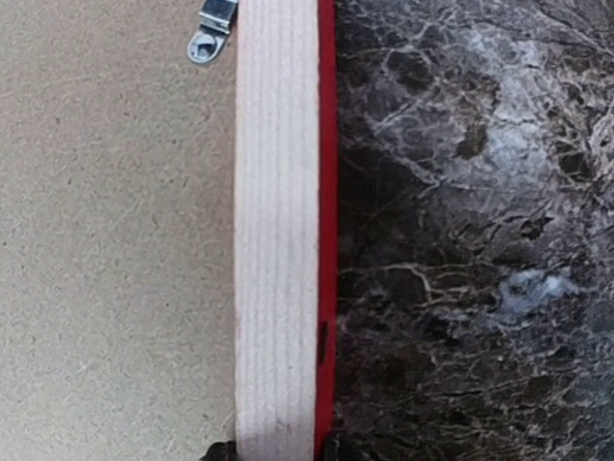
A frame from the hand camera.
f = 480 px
> Where along the depth axis is the surface at (462, 333), counting from the camera (cm)? Round it. Reply in plain English.
It's about 10 centimetres away.
> does the surface at (68, 46) exceed 6 centimetres in distance from the camera
yes
> Estimate how far from the lens the surface at (411, 202) is. Give it in cm. Round it. Reply in plain English.
Looks like 10 centimetres.
> Depth to the surface at (277, 73), please. Give it in cm. Round it. Reply in plain English.
Around 8 centimetres.
> How far away from the viewer does the surface at (38, 215) sit (cm)? Round it. Reply in plain English.
Roughly 11 centimetres.
> As seen in the photo, which lies farther from the camera: the surface at (2, 339) or the surface at (572, 165)? Reply in plain English.
The surface at (2, 339), by depth.
> How far would I have to move to get from the surface at (2, 339) to the surface at (462, 333) in a straight line (cm)? Round it. Reply in plain English.
Close to 12 centimetres.
